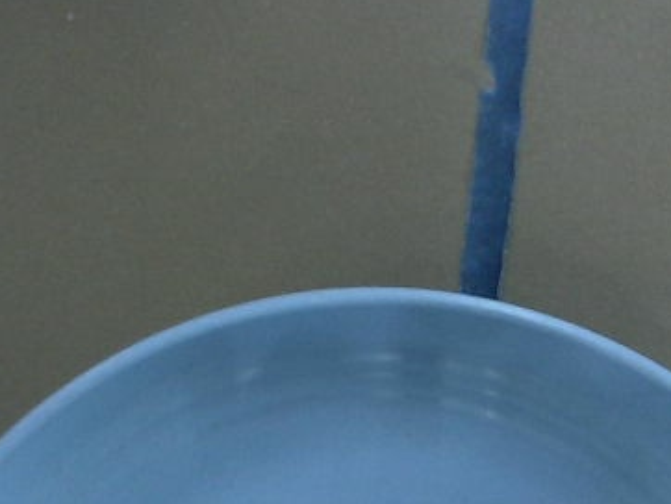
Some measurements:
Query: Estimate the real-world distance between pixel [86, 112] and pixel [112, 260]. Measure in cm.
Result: 3.3
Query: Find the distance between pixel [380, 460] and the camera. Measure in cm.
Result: 17.5
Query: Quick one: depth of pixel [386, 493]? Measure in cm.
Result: 17.5
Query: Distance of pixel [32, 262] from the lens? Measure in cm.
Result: 18.1
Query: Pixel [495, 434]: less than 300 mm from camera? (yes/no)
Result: Yes
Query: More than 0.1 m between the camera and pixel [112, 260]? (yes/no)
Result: Yes
